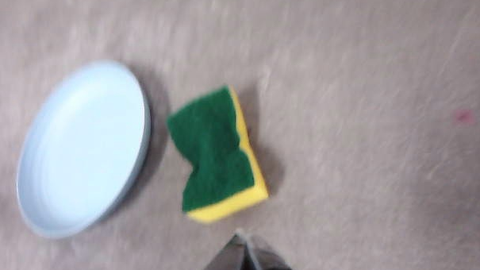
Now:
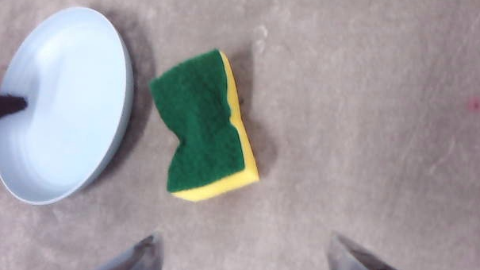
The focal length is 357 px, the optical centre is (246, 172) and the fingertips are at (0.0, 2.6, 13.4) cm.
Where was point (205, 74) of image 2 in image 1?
[215, 106]
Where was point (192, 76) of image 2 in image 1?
[204, 109]
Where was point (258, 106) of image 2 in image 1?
[264, 134]
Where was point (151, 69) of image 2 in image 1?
[167, 111]
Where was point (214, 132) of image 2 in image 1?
[225, 155]
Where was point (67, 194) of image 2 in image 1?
[85, 224]
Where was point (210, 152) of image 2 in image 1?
[222, 172]
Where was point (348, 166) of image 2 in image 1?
[351, 179]
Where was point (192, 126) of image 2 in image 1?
[205, 152]
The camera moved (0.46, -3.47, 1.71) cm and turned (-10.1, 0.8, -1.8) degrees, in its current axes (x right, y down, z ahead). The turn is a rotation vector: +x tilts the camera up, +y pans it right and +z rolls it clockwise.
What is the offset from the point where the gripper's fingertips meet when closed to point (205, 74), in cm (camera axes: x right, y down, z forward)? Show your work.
Match in image 1: (215, 106)
Lens distortion: small
With the camera's turn undone = (215, 106) rotated by (10.1, -0.8, 1.8) degrees = (211, 37)
Disparity in y = 37 - 74 = -37 px
Pixels from centre = 37 - 172 = -135 px
Depth = (focal length * move down - pixels from centre * move ahead) / disparity = (357 * (-3.47) - (-135) * 1.71) / (-37) = (-1238.79 - (-230.85)) / (-37) = -1007.94 / (-37) = 27.2 cm
Right of the camera = (x - centre x) * depth / focal length = (205 - 246) * 27.2 / 357 = -3.1 cm
Down from the camera = (y - centre y) * depth / focal length = (74 - 172) * 27.2 / 357 = -7.5 cm
Offset = (right, down, depth) - fingertips = (-3.1, -7.5, 27.2) - (0.0, 2.6, 13.4) = (-3.1, -10.1, 13.8) cm
Is that point where the fingertips would close? no
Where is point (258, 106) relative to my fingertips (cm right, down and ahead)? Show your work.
Match in image 1: (264, 134)
Lens distortion: small
With the camera's turn undone = (264, 134) rotated by (10.1, -0.8, 1.8) degrees = (262, 69)
Disparity in y = 69 - 106 = -37 px
Pixels from centre = 69 - 172 = -103 px
Depth = (focal length * move down - pixels from centre * move ahead) / disparity = (357 * (-3.47) - (-103) * 1.71) / (-37) = (-1238.79 - (-176.13)) / (-37) = -1062.66 / (-37) = 28.7 cm
Right of the camera = (x - centre x) * depth / focal length = (258 - 246) * 28.7 / 357 = 1.0 cm
Down from the camera = (y - centre y) * depth / focal length = (106 - 172) * 28.7 / 357 = -5.3 cm
Offset = (right, down, depth) - fingertips = (1.0, -5.3, 28.7) - (0.0, 2.6, 13.4) = (1.0, -7.9, 15.3) cm
Is that point where the fingertips would close? no
